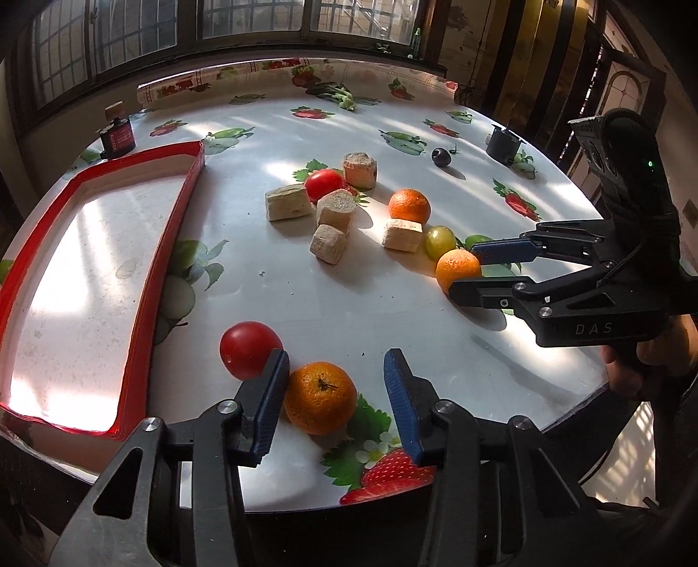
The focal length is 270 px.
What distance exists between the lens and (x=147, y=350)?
120 millimetres

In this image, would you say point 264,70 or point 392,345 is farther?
point 264,70

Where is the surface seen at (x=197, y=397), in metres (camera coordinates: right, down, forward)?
(-0.076, 0.061, 0.124)

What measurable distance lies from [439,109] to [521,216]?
49.8 centimetres

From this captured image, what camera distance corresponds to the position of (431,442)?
0.216 ft

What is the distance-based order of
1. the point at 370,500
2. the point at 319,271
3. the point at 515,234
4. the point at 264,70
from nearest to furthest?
the point at 370,500, the point at 319,271, the point at 515,234, the point at 264,70

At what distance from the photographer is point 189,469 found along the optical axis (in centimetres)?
9.7

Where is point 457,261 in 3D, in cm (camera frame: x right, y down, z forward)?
(8.4, -1.7, 17.2)

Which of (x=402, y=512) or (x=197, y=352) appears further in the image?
(x=197, y=352)

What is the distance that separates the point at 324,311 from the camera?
168mm

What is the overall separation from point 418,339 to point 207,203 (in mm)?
213

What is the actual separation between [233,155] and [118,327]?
0.785ft

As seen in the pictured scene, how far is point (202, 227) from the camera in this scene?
20.3 cm

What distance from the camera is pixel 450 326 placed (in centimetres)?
17.1

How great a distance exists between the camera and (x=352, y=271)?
19.0cm

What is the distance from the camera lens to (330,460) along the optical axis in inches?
4.40

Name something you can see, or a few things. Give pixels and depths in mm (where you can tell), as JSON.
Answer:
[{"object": "green sprig", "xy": [343, 97], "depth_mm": 436}, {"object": "dark cup", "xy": [504, 144], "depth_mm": 371}, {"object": "red-rimmed tray", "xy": [102, 269]}, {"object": "red tomato", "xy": [250, 350], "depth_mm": 120}, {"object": "small red-labelled jar", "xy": [117, 131]}, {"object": "orange", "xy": [321, 398], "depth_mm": 107}]

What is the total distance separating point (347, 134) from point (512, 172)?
1.001 ft
